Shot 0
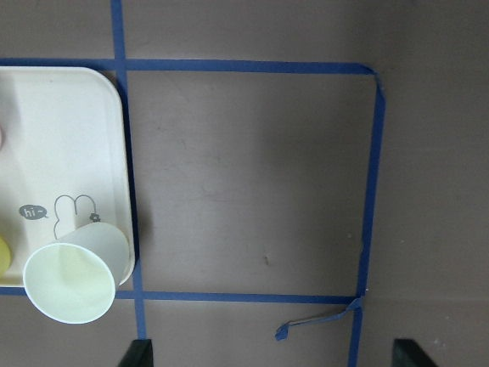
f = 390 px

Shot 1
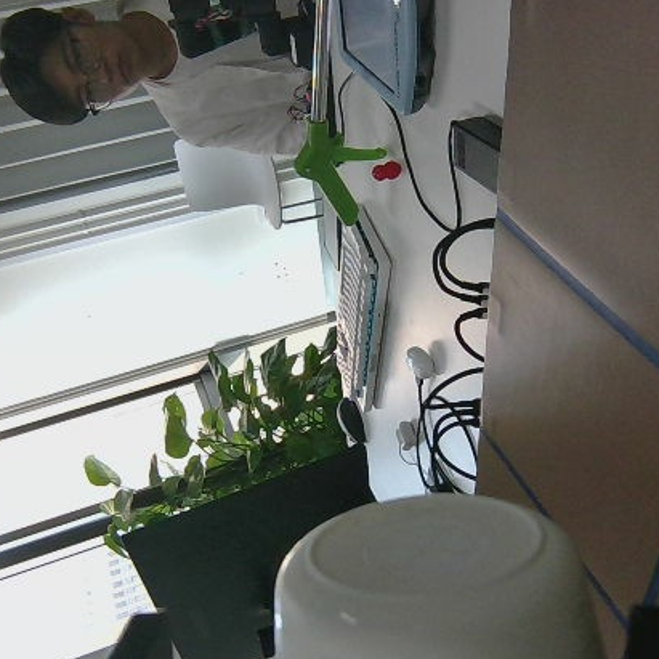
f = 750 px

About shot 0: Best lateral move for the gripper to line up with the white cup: left.
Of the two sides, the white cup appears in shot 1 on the right.
